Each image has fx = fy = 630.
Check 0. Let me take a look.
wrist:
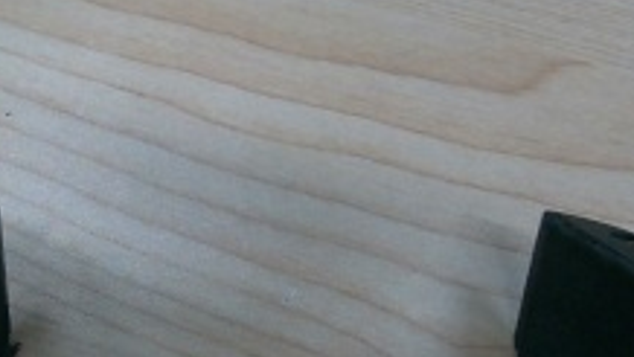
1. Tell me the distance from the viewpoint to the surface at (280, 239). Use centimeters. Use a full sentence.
The camera sees the surface at (280, 239) at a depth of 10.9 centimeters.
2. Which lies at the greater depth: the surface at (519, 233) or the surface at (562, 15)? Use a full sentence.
Of the surface at (519, 233) and the surface at (562, 15), the camera is farther from the surface at (562, 15).
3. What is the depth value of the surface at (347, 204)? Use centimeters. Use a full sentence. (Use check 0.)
The surface at (347, 204) is at a depth of 11.5 centimeters.
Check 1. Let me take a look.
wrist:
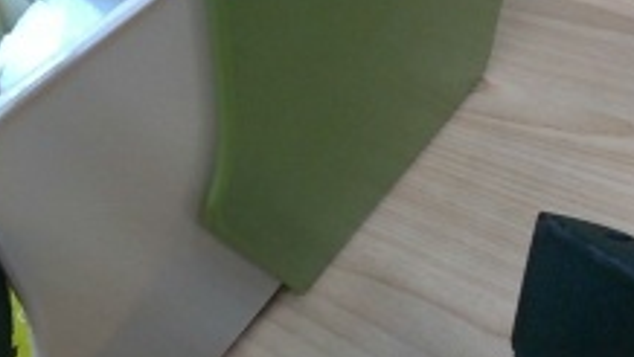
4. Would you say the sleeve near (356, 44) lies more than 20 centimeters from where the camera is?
no
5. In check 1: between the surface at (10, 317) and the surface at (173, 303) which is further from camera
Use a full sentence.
Between the surface at (173, 303) and the surface at (10, 317), the one that lies farther from the camera is the surface at (173, 303).
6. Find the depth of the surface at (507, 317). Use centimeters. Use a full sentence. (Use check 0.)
The surface at (507, 317) lies at roughly 10.9 centimeters from the camera.
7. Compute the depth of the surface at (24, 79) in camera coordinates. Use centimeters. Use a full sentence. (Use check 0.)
Relative to the camera, the surface at (24, 79) sits at a depth of 11.8 centimeters.
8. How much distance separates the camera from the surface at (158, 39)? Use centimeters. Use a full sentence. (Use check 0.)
Judging by eye, the surface at (158, 39) is 12.8 centimeters from the camera.
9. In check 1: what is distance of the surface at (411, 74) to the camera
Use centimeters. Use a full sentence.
From where the picture was taken, the surface at (411, 74) is about 18.8 centimeters away.
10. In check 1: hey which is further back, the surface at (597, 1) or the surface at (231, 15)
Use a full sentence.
Depth comparison of the surface at (597, 1) and the surface at (231, 15): the farther is the surface at (597, 1).
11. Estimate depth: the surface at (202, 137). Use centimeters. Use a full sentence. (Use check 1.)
From the lens, the surface at (202, 137) is about 11.8 centimeters away.
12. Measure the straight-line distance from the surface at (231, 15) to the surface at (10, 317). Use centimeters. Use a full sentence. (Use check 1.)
The straight-line distance between the surface at (231, 15) and the surface at (10, 317) is 6.0 centimeters.
